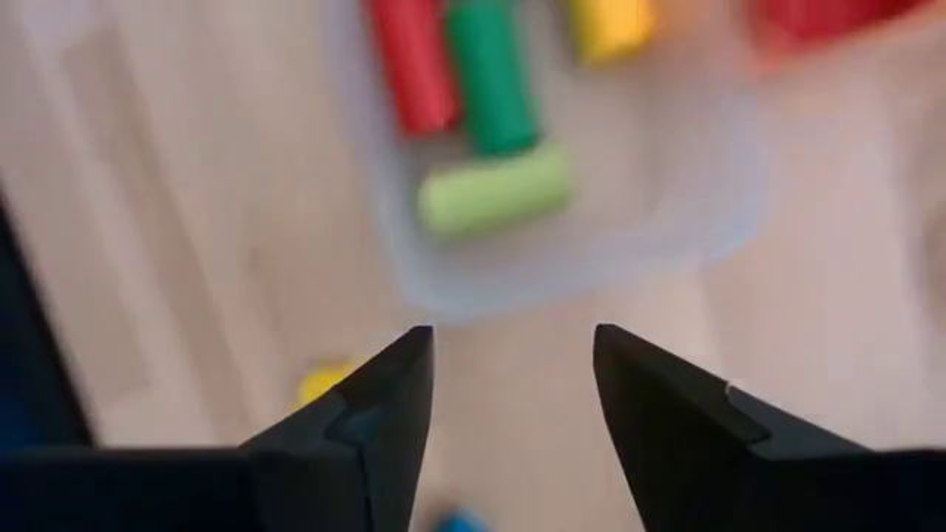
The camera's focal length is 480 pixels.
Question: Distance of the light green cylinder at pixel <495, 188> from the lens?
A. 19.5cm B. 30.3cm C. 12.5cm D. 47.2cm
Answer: A

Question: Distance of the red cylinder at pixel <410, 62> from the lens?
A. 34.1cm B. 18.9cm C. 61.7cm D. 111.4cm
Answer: B

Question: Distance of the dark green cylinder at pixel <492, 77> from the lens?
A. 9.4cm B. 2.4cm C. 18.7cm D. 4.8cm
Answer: C

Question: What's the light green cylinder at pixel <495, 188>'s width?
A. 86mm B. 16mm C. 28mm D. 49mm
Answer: C

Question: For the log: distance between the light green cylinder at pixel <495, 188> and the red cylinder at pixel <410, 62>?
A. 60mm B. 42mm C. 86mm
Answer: A

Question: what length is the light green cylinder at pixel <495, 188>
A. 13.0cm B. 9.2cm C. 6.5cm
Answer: C

